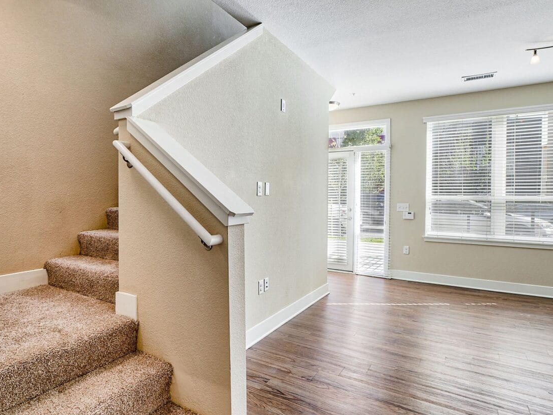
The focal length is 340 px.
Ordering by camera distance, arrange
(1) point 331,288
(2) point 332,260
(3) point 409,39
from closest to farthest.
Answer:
1. (3) point 409,39
2. (1) point 331,288
3. (2) point 332,260

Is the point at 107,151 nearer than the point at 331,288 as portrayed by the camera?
Yes

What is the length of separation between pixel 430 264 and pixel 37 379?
4917 millimetres

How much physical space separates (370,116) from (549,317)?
3.35 m

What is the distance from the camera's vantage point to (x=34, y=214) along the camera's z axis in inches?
84.2

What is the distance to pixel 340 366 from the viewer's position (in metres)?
2.48

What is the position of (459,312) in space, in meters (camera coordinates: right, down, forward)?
(1.94, 1.12, 3.78)

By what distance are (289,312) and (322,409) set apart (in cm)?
139

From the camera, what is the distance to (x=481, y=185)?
15.7ft

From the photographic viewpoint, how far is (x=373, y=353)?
2713 mm

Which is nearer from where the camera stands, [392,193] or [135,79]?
[135,79]

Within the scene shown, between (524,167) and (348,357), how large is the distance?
11.9ft

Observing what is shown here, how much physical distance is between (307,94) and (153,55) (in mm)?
1616

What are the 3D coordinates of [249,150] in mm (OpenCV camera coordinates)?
(-221, -462, 2688)

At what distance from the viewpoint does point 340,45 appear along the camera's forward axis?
3.19 meters

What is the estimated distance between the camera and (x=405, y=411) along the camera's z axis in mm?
1994

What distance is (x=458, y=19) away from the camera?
9.17 ft

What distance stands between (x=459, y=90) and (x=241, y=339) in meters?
4.64

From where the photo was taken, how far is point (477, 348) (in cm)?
288

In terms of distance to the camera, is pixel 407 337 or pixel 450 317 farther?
pixel 450 317

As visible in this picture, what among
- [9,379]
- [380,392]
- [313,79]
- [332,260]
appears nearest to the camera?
[9,379]

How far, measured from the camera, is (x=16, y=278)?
2043mm

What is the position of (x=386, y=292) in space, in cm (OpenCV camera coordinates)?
(141, 110, 449)
